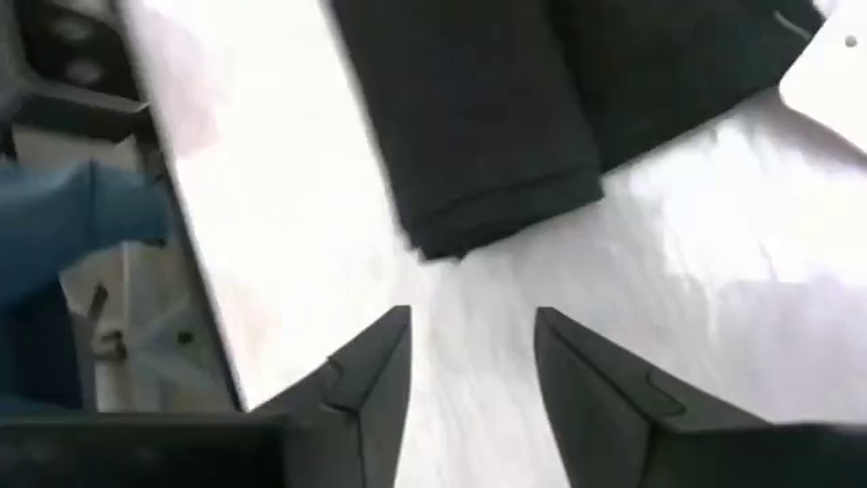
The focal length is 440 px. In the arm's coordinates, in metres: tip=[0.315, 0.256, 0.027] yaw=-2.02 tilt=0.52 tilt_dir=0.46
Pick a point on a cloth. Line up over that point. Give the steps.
Cloth: at (524, 92)
Going straight down, the gripper lands at: (510, 299)
Error right in the picture ≈ 0.006 m
Error up in the picture ≈ 0.062 m
Picture right, in the arm's axes = (cos(yaw), sin(yaw)) = (cos(-2.02), sin(-2.02)) = (-0.434, -0.901)
Picture up, in the arm's axes = (-sin(yaw), cos(yaw)) = (0.901, -0.434)
Move = error right × picture right + error up × picture up = 0.006 × (-0.434, -0.901) + 0.062 × (0.901, -0.434) = (0.053, -0.032) m
Target = tip + move = (0.315, 0.256) + (0.053, -0.032) = (0.368, 0.224) m
Distance to move = √(0.053² + (-0.032)²) = 0.062 m
Already lined up (within 0.02 m)? 0.062 ≥ 0.02, so no
